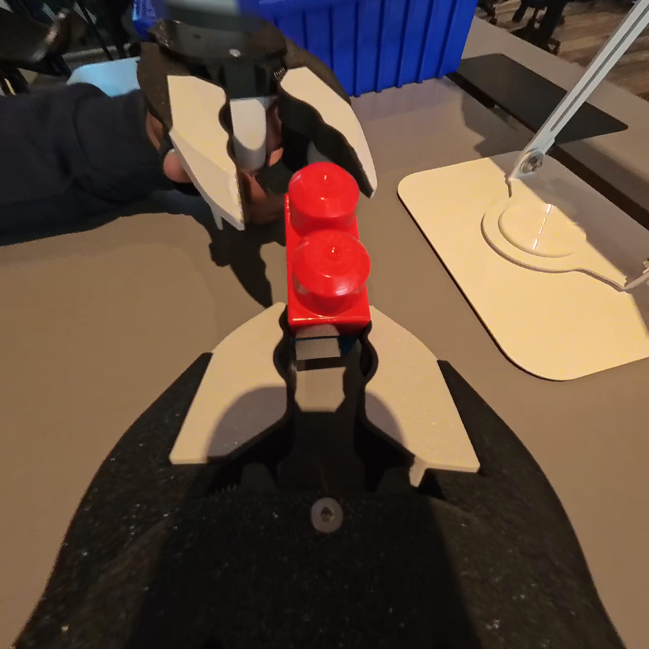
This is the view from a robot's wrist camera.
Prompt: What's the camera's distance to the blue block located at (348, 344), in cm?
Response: 13.0

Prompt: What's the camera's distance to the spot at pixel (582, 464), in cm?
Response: 14.6

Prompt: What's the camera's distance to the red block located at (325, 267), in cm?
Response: 8.7

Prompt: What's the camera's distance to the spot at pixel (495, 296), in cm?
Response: 19.9

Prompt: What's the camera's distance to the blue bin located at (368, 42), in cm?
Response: 34.0

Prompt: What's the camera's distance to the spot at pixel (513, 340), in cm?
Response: 18.1

